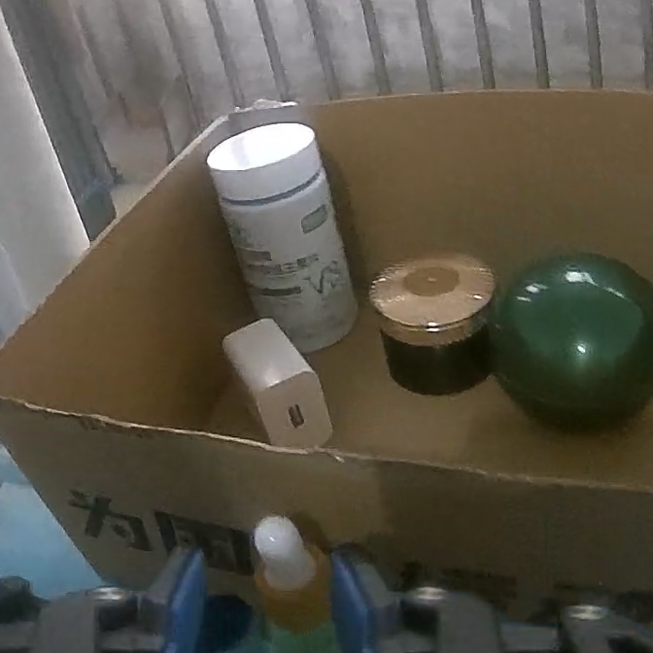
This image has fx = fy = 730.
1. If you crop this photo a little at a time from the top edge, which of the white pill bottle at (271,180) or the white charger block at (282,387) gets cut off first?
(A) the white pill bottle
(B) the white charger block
A
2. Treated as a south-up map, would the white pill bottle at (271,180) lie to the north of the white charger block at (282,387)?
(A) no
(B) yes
A
